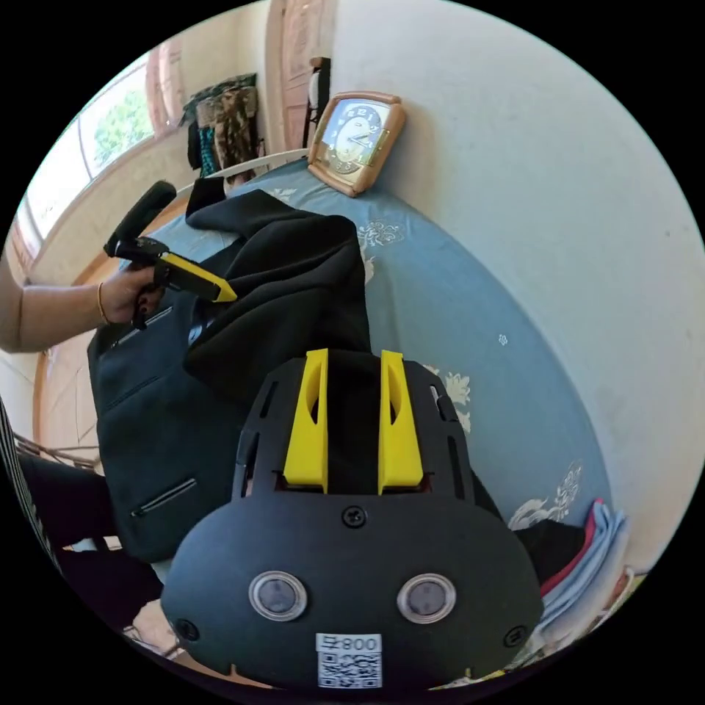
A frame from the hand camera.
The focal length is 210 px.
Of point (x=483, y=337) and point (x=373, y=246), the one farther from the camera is point (x=373, y=246).
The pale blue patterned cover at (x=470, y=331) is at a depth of 309 millimeters.
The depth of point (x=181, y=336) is 256 millimeters.
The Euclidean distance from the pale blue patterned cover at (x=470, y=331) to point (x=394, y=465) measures 311 millimeters.
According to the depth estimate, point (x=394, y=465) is 63 millimeters from the camera.
